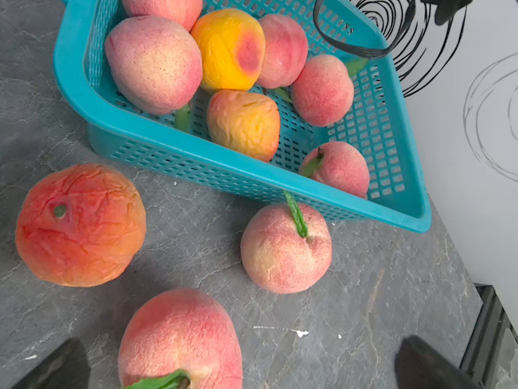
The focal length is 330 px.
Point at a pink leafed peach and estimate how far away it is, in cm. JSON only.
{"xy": [181, 366], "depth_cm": 18.4}
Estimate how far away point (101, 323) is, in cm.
22.3
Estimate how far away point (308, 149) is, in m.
0.423
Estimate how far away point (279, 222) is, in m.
0.266
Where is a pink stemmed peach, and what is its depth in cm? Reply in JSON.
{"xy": [284, 247], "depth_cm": 25.8}
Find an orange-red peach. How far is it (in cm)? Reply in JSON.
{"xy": [79, 225], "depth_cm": 17.5}
